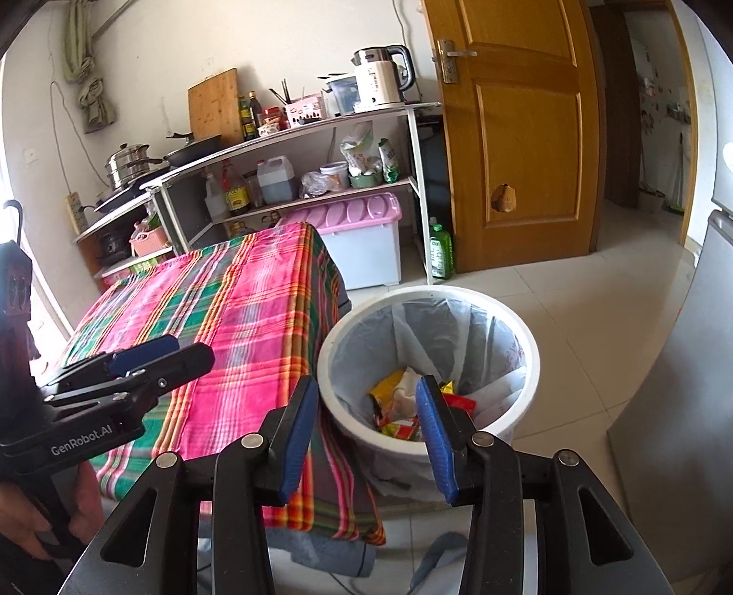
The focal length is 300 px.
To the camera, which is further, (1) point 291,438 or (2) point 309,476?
(2) point 309,476

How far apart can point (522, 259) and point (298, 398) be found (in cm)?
136.7

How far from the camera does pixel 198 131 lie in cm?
113.9

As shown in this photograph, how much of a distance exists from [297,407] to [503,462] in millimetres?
68

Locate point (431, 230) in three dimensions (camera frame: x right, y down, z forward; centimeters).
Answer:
(26.1, -27.3, 115.8)

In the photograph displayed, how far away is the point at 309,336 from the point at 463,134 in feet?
3.218

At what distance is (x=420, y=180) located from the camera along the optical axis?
972 mm

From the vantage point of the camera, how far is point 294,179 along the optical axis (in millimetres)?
1276

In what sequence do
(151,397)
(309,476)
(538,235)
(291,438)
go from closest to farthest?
(291,438) → (151,397) → (309,476) → (538,235)

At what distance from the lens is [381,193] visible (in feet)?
4.366

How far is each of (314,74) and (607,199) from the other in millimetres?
2389

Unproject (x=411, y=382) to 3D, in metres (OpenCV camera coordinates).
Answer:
(0.065, 0.121, 0.412)

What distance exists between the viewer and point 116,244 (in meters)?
1.121

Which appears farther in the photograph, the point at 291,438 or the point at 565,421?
the point at 565,421

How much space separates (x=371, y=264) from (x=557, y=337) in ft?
2.521

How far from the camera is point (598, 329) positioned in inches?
32.96

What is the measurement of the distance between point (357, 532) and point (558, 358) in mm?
852

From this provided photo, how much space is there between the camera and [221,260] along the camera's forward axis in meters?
0.526

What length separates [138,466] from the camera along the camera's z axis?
0.174m

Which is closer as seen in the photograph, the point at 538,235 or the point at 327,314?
the point at 327,314

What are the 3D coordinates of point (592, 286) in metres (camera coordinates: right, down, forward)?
(0.999, -0.062, 1.031)

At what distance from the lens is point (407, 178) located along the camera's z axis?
1245 millimetres

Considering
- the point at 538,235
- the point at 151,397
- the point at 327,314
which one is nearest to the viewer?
the point at 151,397
